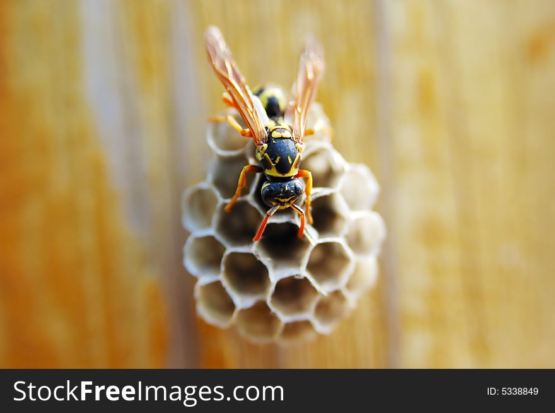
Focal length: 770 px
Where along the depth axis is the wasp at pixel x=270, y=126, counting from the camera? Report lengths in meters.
The camera is separated from the wasp at pixel x=270, y=126 by 0.082 meters.
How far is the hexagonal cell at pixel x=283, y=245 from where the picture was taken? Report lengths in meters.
The camera is separated from the hexagonal cell at pixel x=283, y=245 by 0.085 meters.
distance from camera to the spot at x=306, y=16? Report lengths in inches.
Relative to the camera, the spot at x=306, y=16 sits at a depth of 3.8 inches.
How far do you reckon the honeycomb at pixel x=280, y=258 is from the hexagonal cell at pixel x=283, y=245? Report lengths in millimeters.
Between the honeycomb at pixel x=280, y=258 and the hexagonal cell at pixel x=283, y=245, the distance is 2 millimeters.
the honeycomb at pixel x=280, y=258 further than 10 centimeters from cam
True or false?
False.
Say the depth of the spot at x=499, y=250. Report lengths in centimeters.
Relative to the camera, the spot at x=499, y=250 sits at a depth of 10.3 centimeters.
